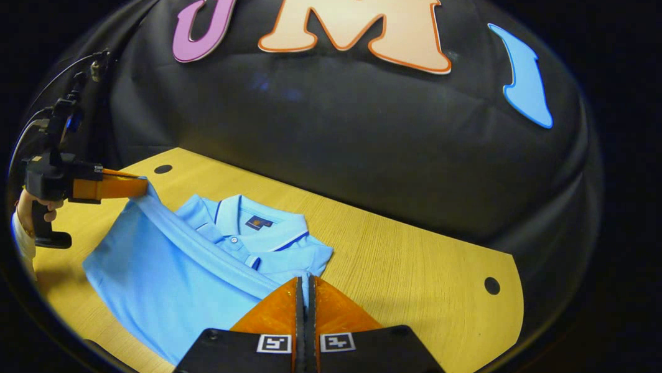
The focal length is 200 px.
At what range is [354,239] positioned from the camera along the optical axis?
341 millimetres

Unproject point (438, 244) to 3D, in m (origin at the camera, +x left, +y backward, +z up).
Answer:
(-0.231, -0.362, -0.134)

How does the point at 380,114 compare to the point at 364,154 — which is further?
the point at 364,154

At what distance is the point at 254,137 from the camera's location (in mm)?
412

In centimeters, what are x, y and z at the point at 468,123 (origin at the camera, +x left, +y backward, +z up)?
(-25.9, -28.7, 13.2)

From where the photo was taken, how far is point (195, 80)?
35.0 centimetres

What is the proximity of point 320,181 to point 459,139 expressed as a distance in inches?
12.11

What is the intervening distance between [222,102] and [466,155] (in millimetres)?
537

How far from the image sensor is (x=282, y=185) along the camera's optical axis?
462 mm

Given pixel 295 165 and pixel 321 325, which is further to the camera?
pixel 295 165

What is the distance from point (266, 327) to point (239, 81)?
462mm

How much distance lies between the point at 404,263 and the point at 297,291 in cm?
25.9

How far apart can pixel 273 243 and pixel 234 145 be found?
300 millimetres

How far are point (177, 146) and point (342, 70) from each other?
0.567 m

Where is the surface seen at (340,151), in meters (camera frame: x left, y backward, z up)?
(-0.020, -0.386, 0.079)

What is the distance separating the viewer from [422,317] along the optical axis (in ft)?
0.674

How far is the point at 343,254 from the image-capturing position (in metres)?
0.302

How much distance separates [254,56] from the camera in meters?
0.303

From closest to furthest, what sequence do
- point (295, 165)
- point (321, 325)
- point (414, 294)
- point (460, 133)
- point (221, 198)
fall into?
point (321, 325) < point (414, 294) < point (460, 133) < point (221, 198) < point (295, 165)

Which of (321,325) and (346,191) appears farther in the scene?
(346,191)

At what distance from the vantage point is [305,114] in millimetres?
362

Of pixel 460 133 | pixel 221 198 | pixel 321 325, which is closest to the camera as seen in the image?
pixel 321 325

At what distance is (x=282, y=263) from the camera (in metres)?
0.263
